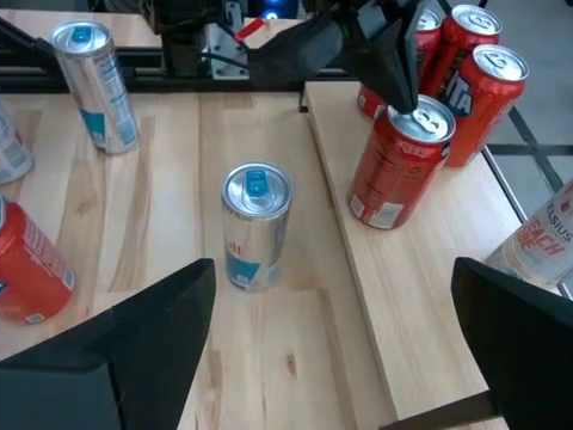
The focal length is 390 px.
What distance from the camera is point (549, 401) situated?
69 mm

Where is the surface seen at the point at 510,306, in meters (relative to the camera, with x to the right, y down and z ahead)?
(0.047, 0.019, 0.079)

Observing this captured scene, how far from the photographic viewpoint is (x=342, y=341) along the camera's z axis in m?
0.361

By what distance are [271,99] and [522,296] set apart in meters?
0.497

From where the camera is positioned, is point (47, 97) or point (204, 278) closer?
point (204, 278)

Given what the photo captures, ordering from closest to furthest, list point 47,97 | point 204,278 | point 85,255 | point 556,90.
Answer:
point 204,278 → point 85,255 → point 47,97 → point 556,90

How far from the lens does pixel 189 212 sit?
42.4 cm

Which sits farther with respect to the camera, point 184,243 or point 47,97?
point 47,97

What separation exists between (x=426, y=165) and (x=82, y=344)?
28.1cm

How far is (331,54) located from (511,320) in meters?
0.167

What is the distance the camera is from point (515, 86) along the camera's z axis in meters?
0.342

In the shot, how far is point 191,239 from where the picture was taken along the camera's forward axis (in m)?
0.406

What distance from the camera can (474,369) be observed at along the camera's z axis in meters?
0.311

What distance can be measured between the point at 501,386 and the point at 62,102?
55.7cm

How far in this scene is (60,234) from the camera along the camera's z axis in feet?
1.293

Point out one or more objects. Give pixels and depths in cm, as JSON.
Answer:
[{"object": "small silver-blue can", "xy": [253, 227], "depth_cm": 28.2}]

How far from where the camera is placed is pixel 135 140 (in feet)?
1.515

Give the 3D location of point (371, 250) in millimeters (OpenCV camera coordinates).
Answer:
(82, 33, 366)
